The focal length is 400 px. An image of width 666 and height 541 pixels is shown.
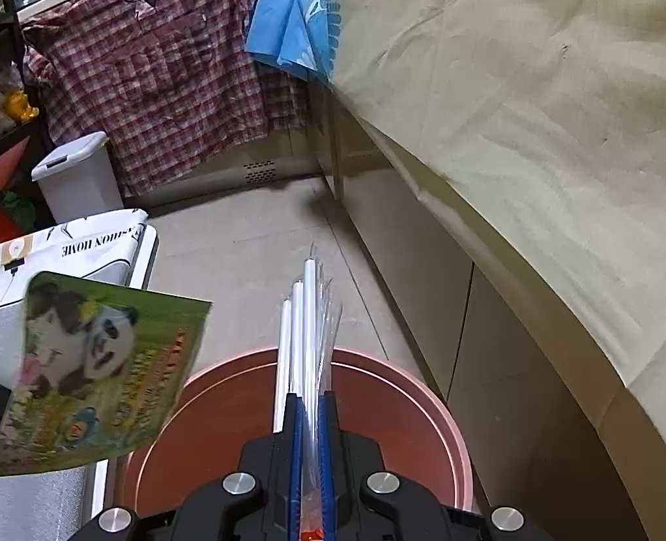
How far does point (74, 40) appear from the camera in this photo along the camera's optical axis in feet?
2.778

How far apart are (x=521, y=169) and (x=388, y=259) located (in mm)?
497

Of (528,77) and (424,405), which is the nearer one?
(528,77)

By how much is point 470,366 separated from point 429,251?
0.141m

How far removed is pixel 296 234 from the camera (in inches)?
41.28

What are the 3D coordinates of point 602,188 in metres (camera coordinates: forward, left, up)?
(0.110, -0.090, 0.029)

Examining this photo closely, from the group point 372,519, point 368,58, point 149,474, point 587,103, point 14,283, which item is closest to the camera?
point 372,519

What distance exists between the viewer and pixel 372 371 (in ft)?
1.065

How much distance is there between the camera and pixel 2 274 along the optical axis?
42.0cm

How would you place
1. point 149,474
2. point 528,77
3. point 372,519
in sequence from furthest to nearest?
point 149,474
point 528,77
point 372,519

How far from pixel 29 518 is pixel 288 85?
3.781ft

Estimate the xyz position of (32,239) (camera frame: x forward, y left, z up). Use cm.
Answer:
(44.9, 42.1, 5.5)

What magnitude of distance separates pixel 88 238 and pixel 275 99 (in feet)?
2.677

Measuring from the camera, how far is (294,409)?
0.353 ft

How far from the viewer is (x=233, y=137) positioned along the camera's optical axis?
1.157m

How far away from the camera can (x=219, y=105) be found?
1.093 m

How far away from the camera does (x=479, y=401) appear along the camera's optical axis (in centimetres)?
37.4

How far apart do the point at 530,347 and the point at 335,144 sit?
27.77 inches

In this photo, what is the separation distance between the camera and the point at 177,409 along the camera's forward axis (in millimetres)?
301

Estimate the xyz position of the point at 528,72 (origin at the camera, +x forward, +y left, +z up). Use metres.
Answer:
(0.141, -0.083, 0.085)

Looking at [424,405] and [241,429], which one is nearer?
[424,405]

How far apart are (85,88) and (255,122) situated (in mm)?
547

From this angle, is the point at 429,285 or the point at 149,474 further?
the point at 429,285
